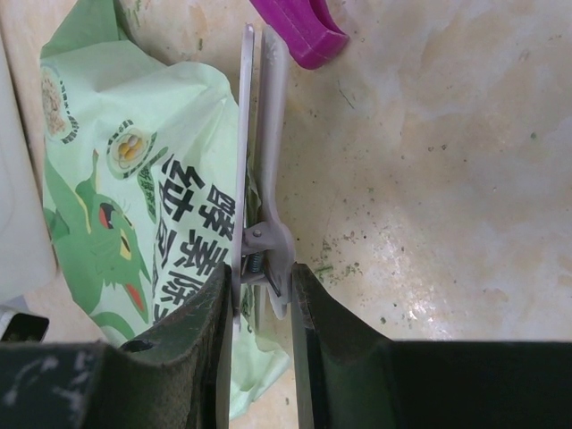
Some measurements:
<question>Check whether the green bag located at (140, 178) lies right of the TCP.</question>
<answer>no</answer>
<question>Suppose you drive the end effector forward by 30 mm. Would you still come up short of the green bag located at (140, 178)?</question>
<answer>yes</answer>
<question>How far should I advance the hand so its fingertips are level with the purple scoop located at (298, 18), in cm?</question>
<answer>approximately 8.7 cm</answer>
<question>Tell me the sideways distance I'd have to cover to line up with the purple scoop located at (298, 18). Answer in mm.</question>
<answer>13 mm to the right</answer>
